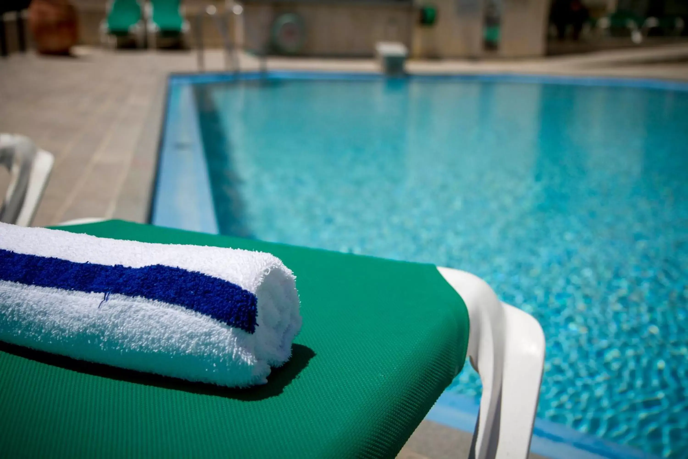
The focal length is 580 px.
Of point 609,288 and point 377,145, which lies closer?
point 609,288

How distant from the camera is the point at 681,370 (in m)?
2.06

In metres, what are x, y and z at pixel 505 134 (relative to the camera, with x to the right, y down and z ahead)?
(1.69, -0.99, 6.10)

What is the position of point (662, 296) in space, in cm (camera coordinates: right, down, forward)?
(142, 30, 261)

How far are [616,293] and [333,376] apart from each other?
2.17 m

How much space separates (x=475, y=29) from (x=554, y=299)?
11.7 metres

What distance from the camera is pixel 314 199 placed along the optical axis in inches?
157

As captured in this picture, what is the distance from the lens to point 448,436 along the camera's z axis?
1.38 metres

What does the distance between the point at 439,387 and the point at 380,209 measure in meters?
2.84

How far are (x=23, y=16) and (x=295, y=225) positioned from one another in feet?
31.8

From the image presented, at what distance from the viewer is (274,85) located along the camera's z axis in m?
9.00

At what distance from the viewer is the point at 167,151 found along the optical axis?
14.6 ft

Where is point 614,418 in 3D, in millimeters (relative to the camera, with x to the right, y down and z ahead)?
(862, 600, 1858)

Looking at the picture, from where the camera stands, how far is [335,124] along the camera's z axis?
21.2ft

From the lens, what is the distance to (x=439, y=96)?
866cm

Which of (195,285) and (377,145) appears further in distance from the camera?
(377,145)

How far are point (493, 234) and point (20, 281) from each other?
281 cm

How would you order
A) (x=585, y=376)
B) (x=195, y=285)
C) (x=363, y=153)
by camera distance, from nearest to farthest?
1. (x=195, y=285)
2. (x=585, y=376)
3. (x=363, y=153)

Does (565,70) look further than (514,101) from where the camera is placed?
Yes

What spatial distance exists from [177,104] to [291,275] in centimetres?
642

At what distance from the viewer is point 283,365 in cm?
87

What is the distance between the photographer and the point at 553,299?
2590 millimetres

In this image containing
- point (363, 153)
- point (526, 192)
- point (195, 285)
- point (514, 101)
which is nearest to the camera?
point (195, 285)
